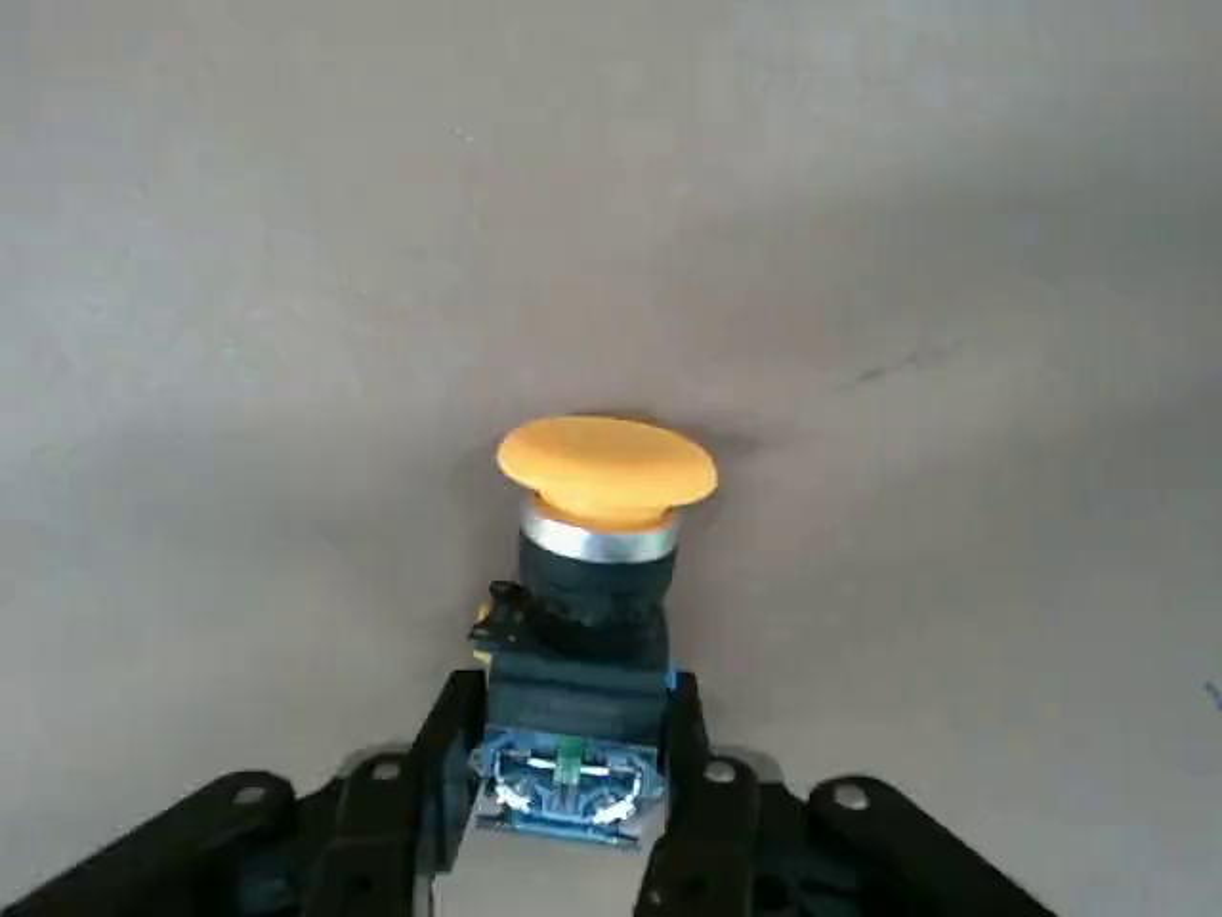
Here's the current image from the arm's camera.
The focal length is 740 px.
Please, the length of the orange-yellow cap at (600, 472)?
around 3.5 centimetres
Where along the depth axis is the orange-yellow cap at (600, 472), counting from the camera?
around 12.1 centimetres
